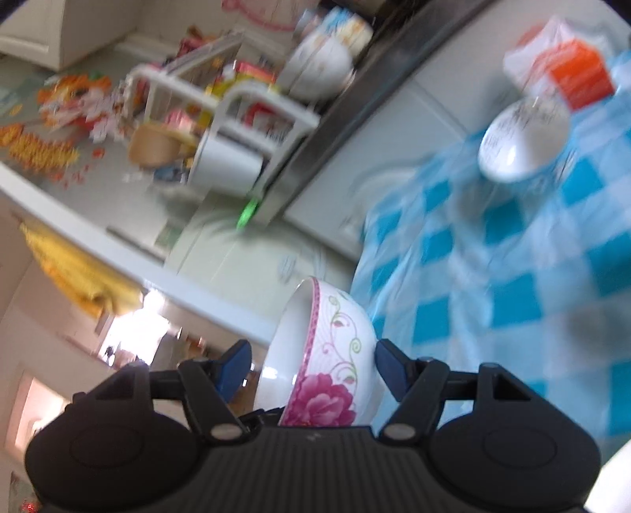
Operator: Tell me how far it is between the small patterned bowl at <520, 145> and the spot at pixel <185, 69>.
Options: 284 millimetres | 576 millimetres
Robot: 576 millimetres
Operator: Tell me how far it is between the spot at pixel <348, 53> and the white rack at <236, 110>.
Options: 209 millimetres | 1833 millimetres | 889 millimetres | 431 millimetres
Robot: 209 millimetres
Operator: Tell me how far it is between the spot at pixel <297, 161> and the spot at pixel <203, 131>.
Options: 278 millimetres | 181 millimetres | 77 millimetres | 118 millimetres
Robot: 181 millimetres
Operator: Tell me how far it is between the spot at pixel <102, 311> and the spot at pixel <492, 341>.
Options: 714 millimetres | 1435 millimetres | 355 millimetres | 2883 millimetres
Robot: 714 millimetres
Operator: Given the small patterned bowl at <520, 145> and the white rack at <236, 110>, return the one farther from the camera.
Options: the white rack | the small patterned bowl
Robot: the white rack
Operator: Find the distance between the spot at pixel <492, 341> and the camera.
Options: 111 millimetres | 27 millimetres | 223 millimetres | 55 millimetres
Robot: 223 millimetres
